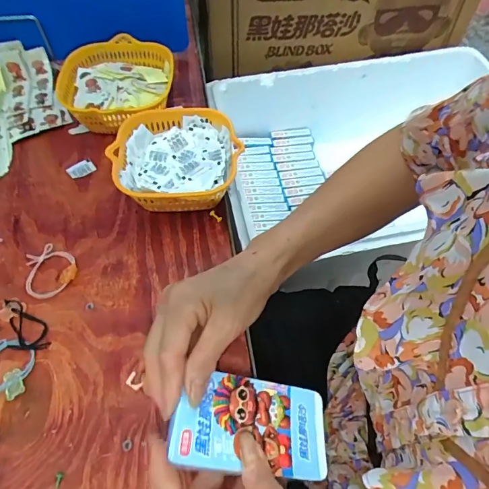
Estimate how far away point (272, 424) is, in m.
0.282
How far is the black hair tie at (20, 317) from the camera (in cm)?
37.7
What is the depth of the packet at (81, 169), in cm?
49.3
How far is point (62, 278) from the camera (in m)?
0.402
